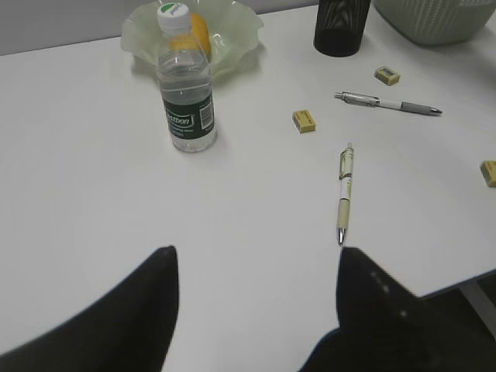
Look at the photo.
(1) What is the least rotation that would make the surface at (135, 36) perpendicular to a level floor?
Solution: 45°
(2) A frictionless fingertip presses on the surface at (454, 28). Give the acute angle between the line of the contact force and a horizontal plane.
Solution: 12°
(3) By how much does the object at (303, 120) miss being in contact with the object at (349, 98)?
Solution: 0.058 m
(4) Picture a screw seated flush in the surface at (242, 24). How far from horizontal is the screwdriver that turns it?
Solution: 36°
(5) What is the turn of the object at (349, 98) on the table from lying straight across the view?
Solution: 17°
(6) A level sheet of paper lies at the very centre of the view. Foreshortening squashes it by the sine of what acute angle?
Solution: 50°
